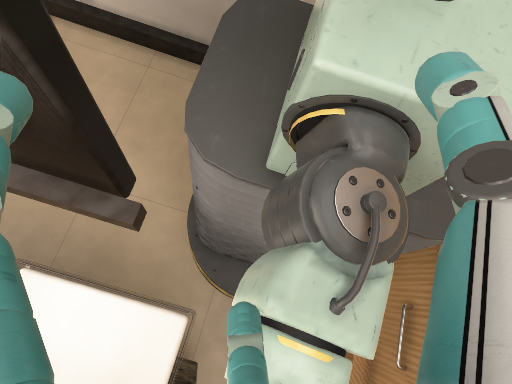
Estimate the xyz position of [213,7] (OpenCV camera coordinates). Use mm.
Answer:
(-169, -731, 1329)

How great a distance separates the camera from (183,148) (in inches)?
57.13

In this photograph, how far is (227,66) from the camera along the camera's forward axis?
1.547 ft

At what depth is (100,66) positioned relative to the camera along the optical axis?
1.515 m

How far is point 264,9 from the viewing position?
1.685ft

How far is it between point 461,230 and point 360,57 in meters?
0.218

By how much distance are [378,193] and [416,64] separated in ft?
0.347

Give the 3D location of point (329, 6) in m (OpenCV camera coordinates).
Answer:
(0.058, -0.146, 0.263)

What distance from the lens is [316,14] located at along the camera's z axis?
0.346 m

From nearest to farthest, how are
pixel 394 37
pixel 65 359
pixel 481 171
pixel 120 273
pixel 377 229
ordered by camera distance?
1. pixel 481 171
2. pixel 377 229
3. pixel 394 37
4. pixel 65 359
5. pixel 120 273

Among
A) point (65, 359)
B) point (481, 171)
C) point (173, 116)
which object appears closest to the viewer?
point (481, 171)

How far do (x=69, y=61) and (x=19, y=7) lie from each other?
0.260 ft

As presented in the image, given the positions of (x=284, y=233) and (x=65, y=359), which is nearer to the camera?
(x=284, y=233)

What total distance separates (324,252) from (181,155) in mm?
1274

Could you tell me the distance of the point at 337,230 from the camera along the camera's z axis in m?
0.233

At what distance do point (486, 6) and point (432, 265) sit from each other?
76.3 centimetres

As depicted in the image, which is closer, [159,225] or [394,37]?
[394,37]

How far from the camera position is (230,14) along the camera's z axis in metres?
0.501

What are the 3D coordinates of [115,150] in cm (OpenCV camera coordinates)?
(-21.0, -6.2, 50.0)

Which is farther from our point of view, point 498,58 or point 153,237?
point 153,237

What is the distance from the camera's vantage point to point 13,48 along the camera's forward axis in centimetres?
25.9

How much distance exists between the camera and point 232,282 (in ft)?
3.495

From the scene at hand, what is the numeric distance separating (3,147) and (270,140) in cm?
37.5
